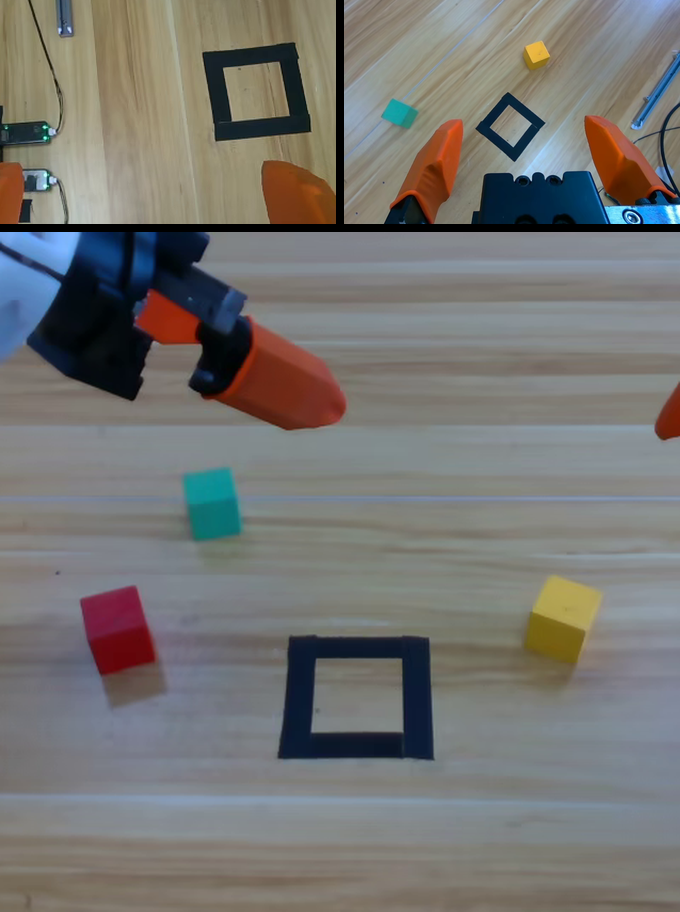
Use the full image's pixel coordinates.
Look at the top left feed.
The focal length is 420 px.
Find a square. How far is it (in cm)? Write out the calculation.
Location: (250, 57)
Opposite edges: (209, 97), (303, 87)
Apparent size = √((303 − 209)² + (97 − 87)²) = 95 px
Actual size ≈ 10.3 cm
Distance = focal length × actual size ÷ apparent size = 420 × 10.3 ÷ 95 = 45.5 cm
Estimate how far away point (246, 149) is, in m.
0.44
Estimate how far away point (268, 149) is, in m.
0.44
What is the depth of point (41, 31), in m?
0.48
